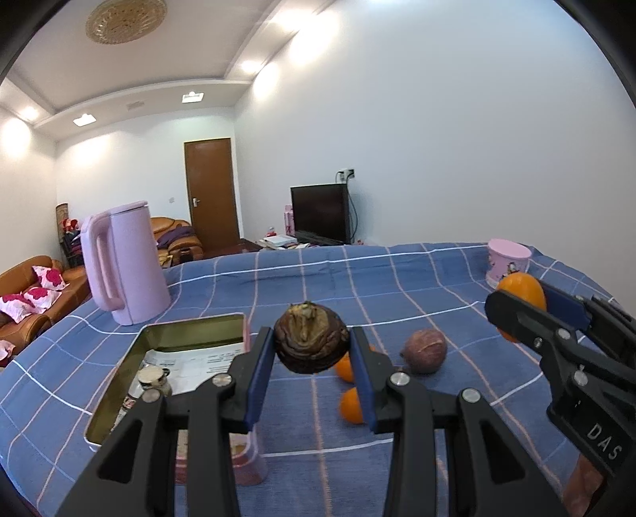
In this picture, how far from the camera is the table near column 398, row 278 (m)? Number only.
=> 0.444
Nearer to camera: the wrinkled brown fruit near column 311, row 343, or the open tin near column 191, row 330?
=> wrinkled brown fruit
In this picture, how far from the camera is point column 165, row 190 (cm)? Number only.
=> 339.1
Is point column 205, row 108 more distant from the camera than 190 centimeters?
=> Yes
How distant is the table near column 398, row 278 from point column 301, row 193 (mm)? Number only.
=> 1756
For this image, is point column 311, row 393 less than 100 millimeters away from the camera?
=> No
